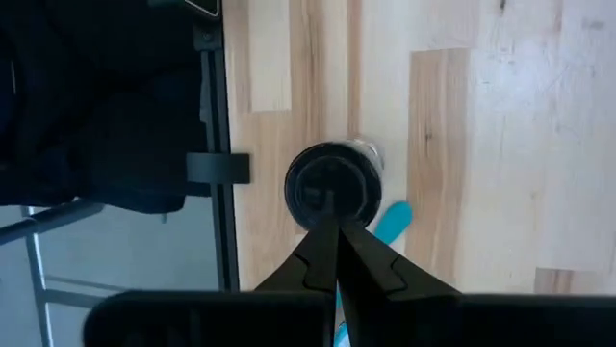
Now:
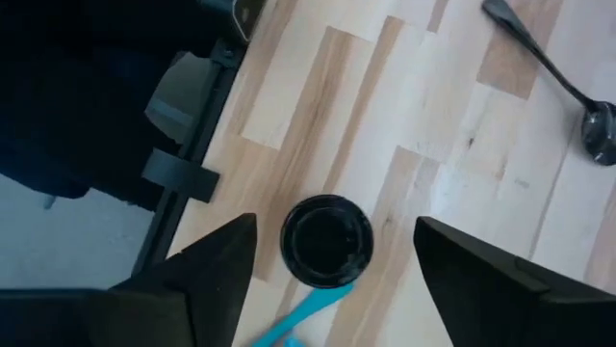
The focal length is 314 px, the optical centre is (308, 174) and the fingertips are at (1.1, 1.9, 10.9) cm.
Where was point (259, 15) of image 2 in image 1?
out of view
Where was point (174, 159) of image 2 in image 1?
[207, 156]
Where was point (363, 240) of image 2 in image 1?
[365, 178]
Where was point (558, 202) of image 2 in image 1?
out of view
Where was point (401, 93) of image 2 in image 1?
out of view
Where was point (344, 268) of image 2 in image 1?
[362, 207]
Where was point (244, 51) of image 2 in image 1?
[221, 27]
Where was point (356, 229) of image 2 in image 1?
[353, 170]
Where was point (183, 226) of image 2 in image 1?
[238, 209]
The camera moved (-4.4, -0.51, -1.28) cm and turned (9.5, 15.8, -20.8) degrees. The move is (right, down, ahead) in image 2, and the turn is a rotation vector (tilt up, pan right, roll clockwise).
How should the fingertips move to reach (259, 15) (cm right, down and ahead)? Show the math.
In image 1: out of view, so can't triangulate
Estimated depth ≈ 24.9 cm
Right of the camera = (x - centre x) · depth / focal length = (259 - 308) · 24.9 / 314 = -3.9 cm
Down from the camera = (y - centre y) · depth / focal length = (15 - 174) · 24.9 / 314 = -12.6 cm
Offset = (right, down, depth) - fingertips = (-3.9, -12.6, 24.9) - (1.1, 1.9, 10.9) = (-5.0, -14.5, 14.0) cm
Between the fingers? no
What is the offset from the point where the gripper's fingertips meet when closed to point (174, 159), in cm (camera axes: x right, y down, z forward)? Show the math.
In image 1: (207, 156)
Lens distortion: small
With the camera's turn undone = (207, 156) rotated by (-9.5, -15.8, 20.8) degrees = (108, 152)
Parallax in x = 108 - 174 = -66 px
Pixels from centre = 108 - 308 = -200 px
Depth = (focal length · move right - pixels from centre · move ahead) / parallax = (314 · (-4.4) - (-200) · (-1.28)) / (-66) = (-1381.6 - 256) / (-66) = -1637.6 / (-66) = 24.8 cm
Right of the camera = (x - centre x) · depth / focal length = (174 - 308) · 24.8 / 314 = -10.6 cm
Down from the camera = (y - centre y) · depth / focal length = (159 - 174) · 24.8 / 314 = -1.2 cm
Offset = (right, down, depth) - fingertips = (-10.6, -1.2, 24.8) - (1.1, 1.9, 10.9) = (-11.7, -3.1, 13.9) cm
Between the fingers? no
